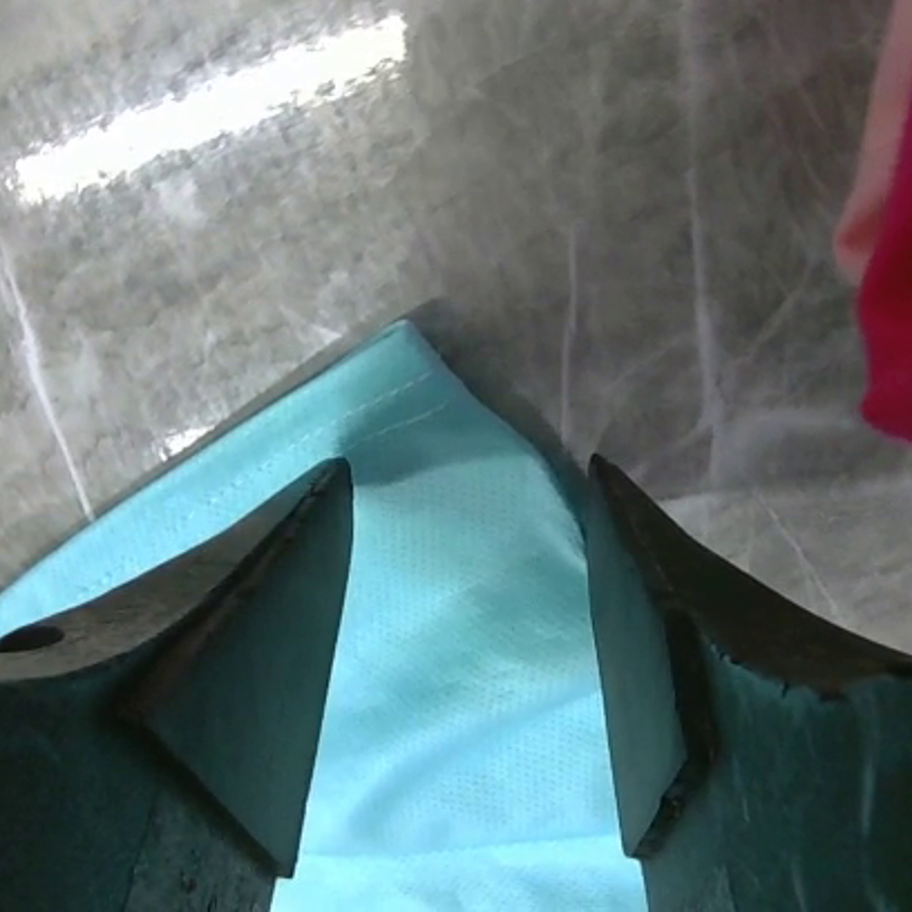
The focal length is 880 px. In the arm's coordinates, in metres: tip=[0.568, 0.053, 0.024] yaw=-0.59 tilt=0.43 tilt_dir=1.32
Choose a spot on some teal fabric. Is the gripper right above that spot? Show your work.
Teal fabric: at (461, 794)
Going straight down, the gripper lands at: (468, 470)
Error right in the picture: about -0.003 m
Error up in the picture: about -0.079 m
Picture right, in the arm's axes = (cos(yaw), sin(yaw)) = (cos(-0.59), sin(-0.59)) = (0.831, -0.556)
Picture up, in the arm's axes = (-sin(yaw), cos(yaw)) = (0.556, 0.831)
Move = error right * picture right + error up * picture up = -0.003 * (0.831, -0.556) + (-0.079) * (0.556, 0.831) = (-0.046, -0.064) m
Goal = tip + move = (0.568, 0.053) + (-0.046, -0.064) = (0.522, -0.011) m
Length of the move = sqrt((-0.046)^2 + (-0.064)^2) = 0.079 m
Lined up (within 0.02 m)? 0.079 >= 0.02, so no
